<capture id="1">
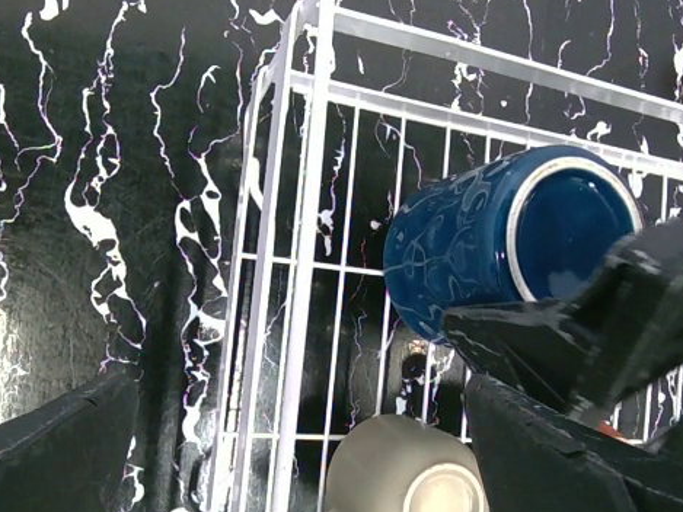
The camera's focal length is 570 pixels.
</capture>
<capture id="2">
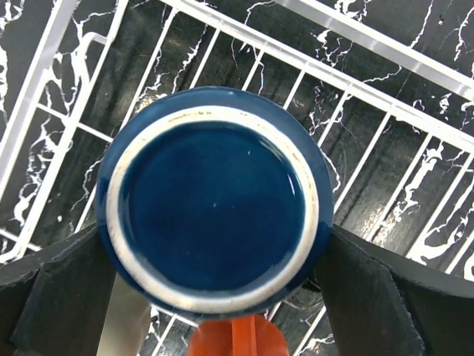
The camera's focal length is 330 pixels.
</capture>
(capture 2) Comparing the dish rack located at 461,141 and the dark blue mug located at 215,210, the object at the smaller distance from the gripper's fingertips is the dark blue mug.
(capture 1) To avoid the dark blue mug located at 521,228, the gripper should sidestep left.
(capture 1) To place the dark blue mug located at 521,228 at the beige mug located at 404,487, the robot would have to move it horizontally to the left in the image.
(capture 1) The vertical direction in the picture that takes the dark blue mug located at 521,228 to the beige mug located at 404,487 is down.
